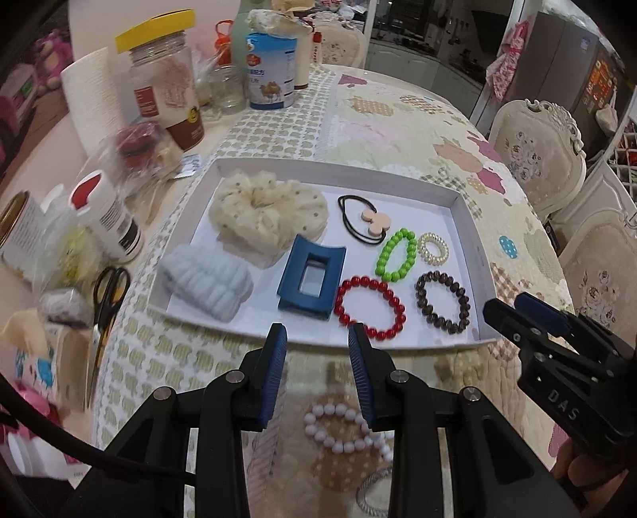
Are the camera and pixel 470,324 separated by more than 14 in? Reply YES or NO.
NO.
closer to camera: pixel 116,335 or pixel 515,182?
Pixel 116,335.
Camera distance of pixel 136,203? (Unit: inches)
~10.1 in.
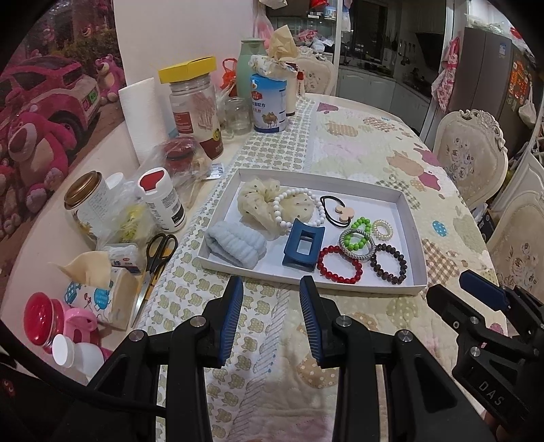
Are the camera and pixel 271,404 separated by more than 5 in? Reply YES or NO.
YES.
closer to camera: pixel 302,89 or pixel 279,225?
Pixel 279,225.
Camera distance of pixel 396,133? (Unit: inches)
~24.0 in.
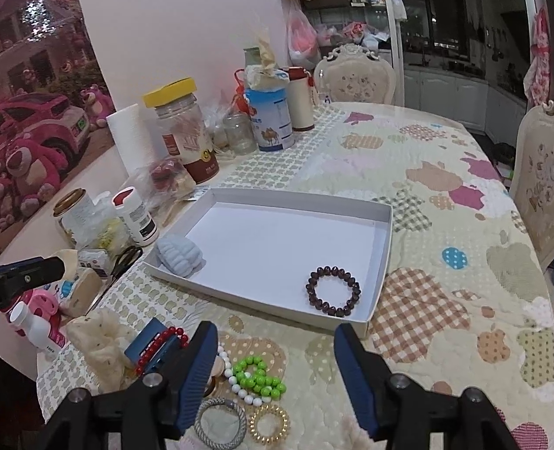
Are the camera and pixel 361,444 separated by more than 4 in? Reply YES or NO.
YES.
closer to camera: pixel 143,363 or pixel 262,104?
Pixel 143,363.
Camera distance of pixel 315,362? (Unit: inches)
~9.7 in.
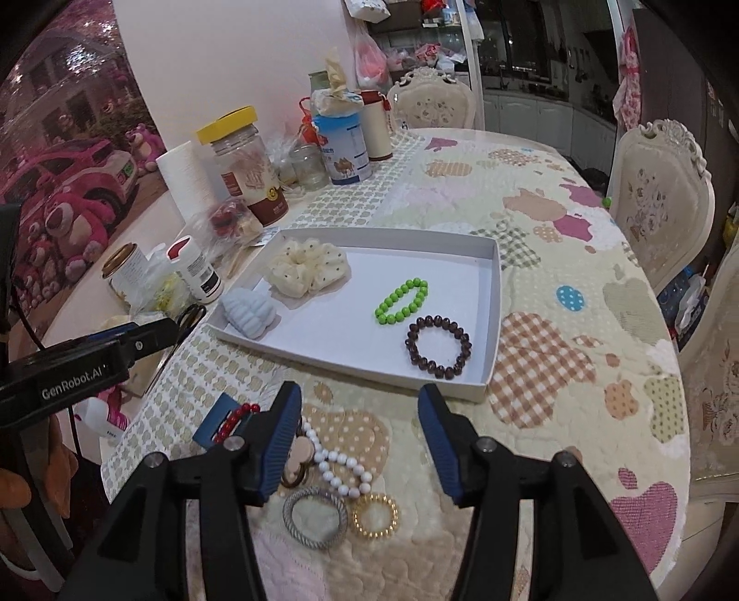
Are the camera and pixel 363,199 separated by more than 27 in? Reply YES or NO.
NO.
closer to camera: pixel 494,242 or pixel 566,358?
Pixel 566,358.
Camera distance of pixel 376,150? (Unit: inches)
~25.0 in.
